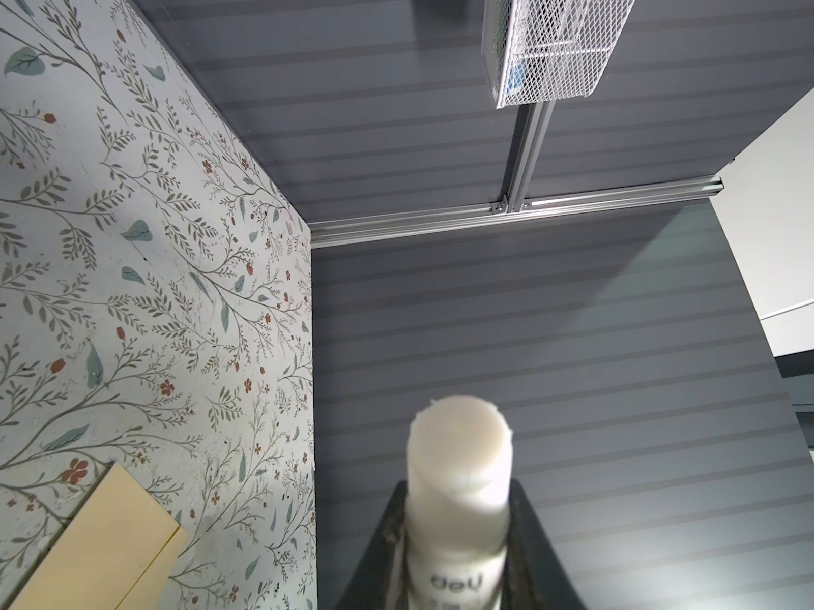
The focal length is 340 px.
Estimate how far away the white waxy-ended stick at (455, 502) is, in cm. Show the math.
Actual size ~ 2.2 cm
Endpoints: (406, 502), (508, 504)
Size in pixels = sqrt((508 - 406)**2 + (504 - 502)**2) = 102 px
Depth = focal length * actual size / size in pixels = 340 * 2.2 / 102 = 7.3 cm
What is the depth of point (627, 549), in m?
0.607
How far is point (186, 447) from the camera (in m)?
0.331
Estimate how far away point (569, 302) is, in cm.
73.7
